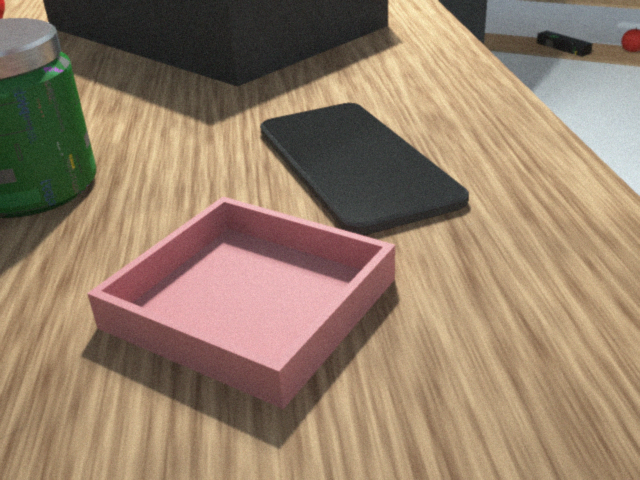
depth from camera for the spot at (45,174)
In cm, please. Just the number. 40.5
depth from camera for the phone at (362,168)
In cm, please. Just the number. 42.9
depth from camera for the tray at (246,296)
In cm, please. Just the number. 33.6
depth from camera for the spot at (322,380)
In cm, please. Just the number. 29.1
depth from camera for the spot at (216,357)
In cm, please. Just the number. 28.6
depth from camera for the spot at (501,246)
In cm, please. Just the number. 36.6
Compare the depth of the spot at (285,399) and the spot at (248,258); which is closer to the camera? spot at (285,399)
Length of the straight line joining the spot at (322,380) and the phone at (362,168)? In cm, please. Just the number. 17.3
